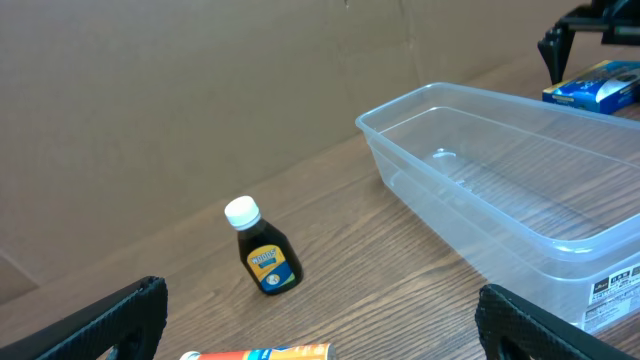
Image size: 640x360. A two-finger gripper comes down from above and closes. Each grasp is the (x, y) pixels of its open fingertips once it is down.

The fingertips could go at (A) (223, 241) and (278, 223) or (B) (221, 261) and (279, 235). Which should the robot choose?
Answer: A

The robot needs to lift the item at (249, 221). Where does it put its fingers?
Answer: [[231, 238], [272, 221]]

